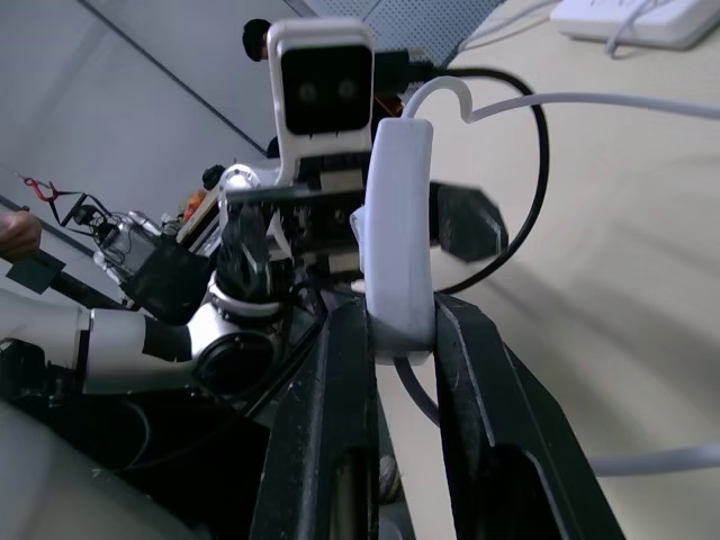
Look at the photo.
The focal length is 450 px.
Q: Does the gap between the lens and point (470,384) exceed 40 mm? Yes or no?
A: yes
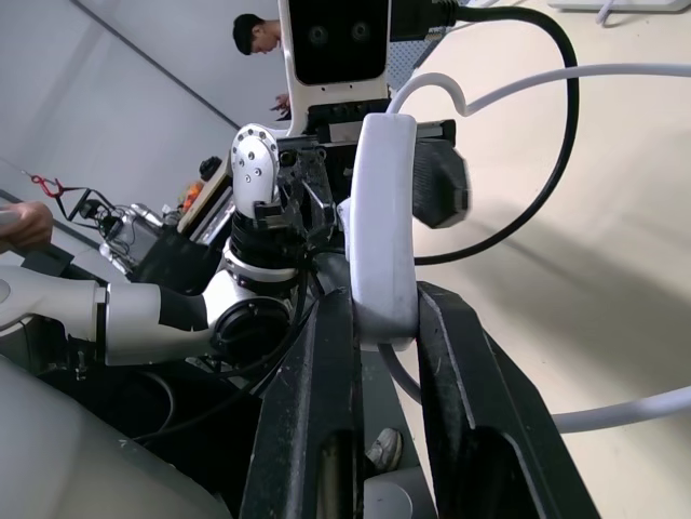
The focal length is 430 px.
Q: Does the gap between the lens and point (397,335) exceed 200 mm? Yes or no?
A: no
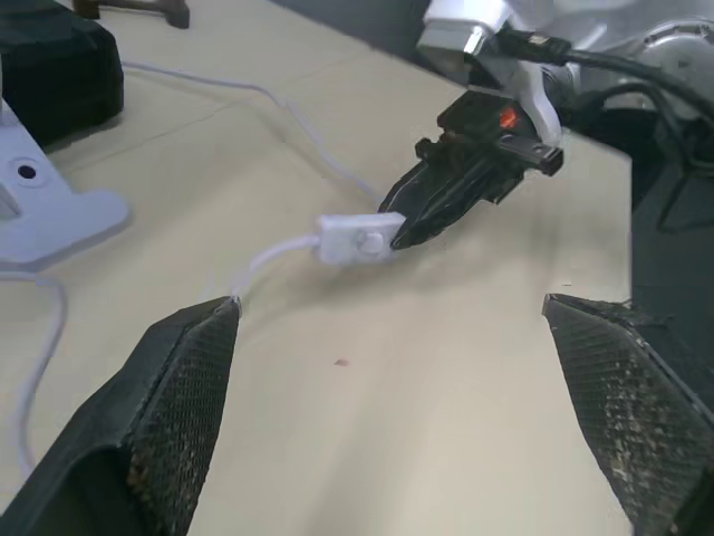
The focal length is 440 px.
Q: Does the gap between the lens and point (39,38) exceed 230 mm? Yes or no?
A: yes
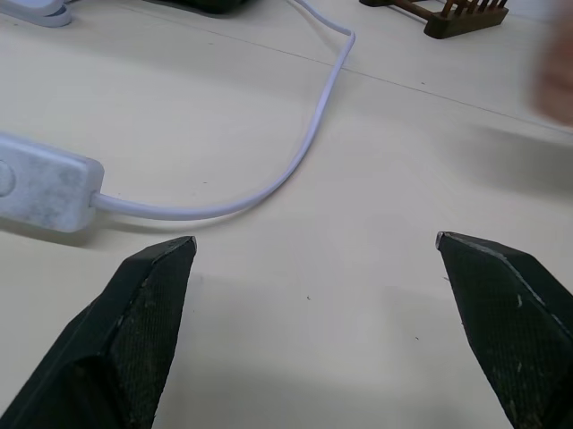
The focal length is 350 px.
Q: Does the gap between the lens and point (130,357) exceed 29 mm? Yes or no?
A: yes
